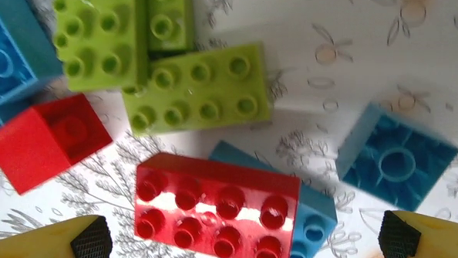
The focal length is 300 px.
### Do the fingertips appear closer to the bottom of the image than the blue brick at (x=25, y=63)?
yes

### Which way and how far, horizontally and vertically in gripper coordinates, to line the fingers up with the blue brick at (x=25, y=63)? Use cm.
left: 9.8cm and up: 3.5cm

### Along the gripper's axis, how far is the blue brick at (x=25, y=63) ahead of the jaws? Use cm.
roughly 6.2cm

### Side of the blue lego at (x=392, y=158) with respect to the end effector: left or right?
right

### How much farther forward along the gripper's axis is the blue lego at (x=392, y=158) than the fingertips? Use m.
roughly 0.030m

